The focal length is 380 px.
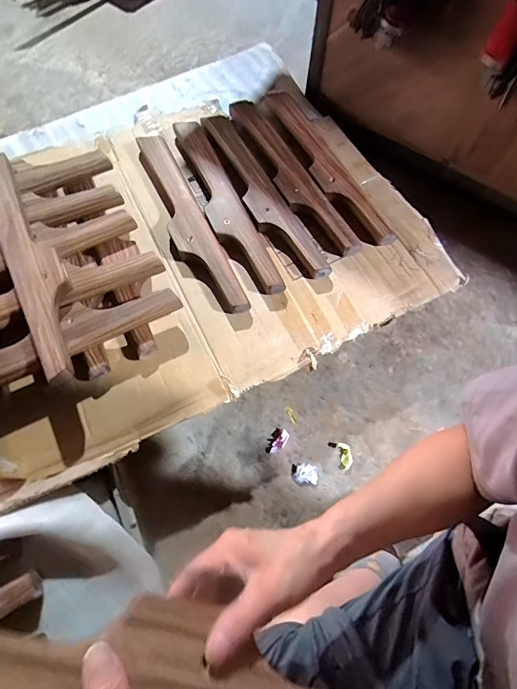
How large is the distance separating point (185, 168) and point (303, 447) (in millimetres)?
792

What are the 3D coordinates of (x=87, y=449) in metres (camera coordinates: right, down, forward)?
(-0.329, 0.201, 0.728)

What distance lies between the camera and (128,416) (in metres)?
0.760

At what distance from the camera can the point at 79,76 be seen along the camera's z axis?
1469 millimetres

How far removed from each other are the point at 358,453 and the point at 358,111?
3.781 feet

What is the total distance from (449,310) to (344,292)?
1.295 feet

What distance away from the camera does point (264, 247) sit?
909mm

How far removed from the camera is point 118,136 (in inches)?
42.53

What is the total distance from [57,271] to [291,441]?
2.047 ft

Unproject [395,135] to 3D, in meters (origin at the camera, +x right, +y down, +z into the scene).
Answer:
(0.465, -0.710, 1.291)

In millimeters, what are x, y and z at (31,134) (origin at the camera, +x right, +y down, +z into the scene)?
(-648, -600, 1084)

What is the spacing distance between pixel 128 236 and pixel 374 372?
0.700 metres

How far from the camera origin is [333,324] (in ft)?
2.781

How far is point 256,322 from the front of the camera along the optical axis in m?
0.844

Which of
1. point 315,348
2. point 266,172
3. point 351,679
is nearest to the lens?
point 351,679

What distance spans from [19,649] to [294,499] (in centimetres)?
67.6

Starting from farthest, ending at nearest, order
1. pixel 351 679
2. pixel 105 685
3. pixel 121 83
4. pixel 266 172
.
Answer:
pixel 121 83 → pixel 266 172 → pixel 351 679 → pixel 105 685

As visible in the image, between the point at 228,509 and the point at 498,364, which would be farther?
the point at 498,364

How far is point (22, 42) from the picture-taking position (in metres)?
1.584

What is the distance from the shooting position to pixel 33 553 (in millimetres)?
671

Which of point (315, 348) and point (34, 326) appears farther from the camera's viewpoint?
point (315, 348)

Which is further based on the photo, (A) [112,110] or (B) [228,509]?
(A) [112,110]

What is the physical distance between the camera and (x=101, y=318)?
0.744 metres
